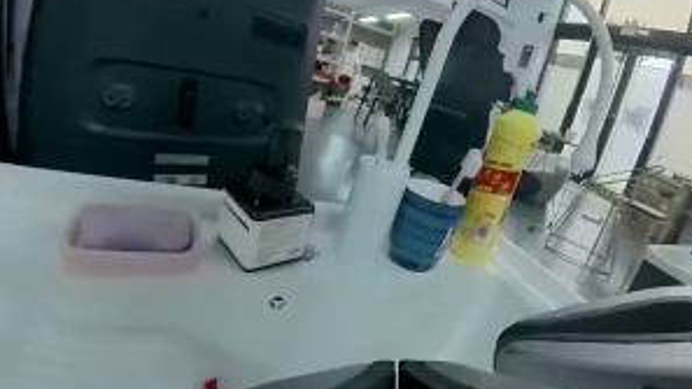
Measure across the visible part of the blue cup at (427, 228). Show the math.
Real size ≈ 6.3 cm
Edges: (396, 213), (449, 238)
Size in pixels = √((449 − 396)² + (238 − 213)²) = 59 px
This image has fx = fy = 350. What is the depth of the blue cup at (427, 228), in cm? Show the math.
Distance from the camera = focal length × real size / size in pixels = 350 × 6.3 / 59 = 37.4 cm
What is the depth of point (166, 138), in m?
0.545
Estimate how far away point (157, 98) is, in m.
0.512
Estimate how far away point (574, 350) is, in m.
0.105
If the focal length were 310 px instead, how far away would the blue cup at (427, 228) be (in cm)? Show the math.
Distance from the camera = focal length × real size / size in pixels = 310 × 6.3 / 59 = 33.1 cm
